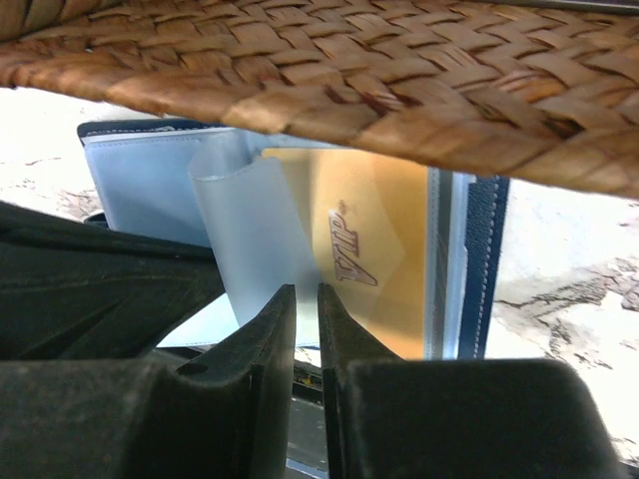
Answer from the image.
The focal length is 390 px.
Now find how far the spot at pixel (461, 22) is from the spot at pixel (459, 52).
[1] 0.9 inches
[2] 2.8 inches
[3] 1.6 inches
1
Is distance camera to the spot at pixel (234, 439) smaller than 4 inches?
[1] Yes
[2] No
1
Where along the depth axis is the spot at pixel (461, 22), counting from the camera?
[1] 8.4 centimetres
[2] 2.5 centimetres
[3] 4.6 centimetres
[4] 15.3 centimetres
1
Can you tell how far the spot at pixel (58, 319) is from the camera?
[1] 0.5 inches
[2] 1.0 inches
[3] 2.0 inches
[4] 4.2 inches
4
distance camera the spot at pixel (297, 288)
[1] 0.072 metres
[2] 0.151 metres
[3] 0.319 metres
2
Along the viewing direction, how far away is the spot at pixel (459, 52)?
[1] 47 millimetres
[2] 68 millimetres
2
